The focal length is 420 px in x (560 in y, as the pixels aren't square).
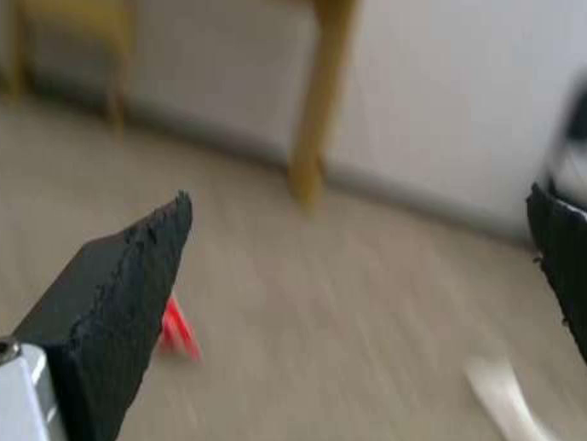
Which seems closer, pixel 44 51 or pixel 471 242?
pixel 44 51

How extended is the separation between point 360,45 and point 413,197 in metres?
0.673

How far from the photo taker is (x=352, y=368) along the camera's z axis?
2.927ft

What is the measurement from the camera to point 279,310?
989 mm

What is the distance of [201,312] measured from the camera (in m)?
0.894

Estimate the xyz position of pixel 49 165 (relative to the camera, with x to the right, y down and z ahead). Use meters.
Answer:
(-0.680, -0.116, 1.223)

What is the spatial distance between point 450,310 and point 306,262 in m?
0.477

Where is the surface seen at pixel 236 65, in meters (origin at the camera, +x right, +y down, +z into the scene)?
(-0.249, -0.518, 1.864)

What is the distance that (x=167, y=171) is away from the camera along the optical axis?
146.5 cm

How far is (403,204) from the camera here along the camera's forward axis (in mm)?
2161

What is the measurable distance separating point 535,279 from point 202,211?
1541mm

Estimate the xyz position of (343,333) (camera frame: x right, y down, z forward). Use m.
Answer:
(0.122, 0.203, 0.992)

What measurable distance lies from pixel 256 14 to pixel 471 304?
126.0cm

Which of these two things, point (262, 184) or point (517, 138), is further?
point (517, 138)

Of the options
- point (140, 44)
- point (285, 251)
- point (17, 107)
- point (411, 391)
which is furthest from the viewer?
point (140, 44)

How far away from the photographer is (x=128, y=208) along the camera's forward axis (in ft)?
3.817

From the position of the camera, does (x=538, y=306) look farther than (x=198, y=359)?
Yes

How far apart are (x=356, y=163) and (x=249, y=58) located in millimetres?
641

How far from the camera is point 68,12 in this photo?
1.459 m

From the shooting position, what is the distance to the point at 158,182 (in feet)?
4.474

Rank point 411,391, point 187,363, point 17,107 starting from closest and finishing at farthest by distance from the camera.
1. point 187,363
2. point 411,391
3. point 17,107

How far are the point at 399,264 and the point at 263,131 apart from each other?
836 millimetres

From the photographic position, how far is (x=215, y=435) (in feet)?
2.144
